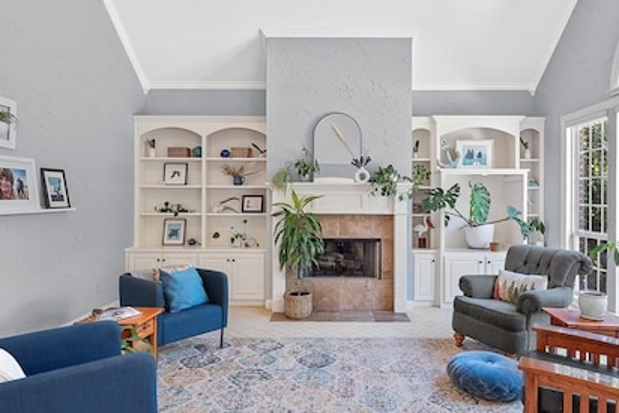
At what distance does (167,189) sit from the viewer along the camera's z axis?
5.63 m

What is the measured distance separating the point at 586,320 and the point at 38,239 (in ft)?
14.5

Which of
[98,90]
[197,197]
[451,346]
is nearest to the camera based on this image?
[451,346]

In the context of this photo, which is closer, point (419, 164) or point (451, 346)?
point (451, 346)

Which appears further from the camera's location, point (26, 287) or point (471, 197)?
point (471, 197)

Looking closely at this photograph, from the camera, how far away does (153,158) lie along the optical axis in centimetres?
542

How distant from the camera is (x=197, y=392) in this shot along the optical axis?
293 centimetres

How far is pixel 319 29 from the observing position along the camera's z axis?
468 cm

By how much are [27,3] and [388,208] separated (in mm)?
3902

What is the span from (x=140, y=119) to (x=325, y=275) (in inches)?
121

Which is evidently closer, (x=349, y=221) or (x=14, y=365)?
(x=14, y=365)

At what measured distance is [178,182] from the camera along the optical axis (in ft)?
18.0

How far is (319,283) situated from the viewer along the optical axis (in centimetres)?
491

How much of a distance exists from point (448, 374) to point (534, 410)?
42.2 inches

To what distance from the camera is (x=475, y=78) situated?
5.12 meters

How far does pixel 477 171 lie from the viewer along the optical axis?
4788mm

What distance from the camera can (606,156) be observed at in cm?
387

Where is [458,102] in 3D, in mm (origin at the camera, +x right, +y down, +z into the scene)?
(1994, -1381, 5243)

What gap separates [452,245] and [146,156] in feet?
13.7

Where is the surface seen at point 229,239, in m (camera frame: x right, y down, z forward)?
(-1.05, 0.43, 5.58)

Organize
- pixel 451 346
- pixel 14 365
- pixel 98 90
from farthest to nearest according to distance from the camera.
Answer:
pixel 98 90 > pixel 451 346 > pixel 14 365

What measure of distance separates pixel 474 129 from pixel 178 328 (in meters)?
4.18

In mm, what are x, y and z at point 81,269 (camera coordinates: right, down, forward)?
(-2281, 627, 4355)
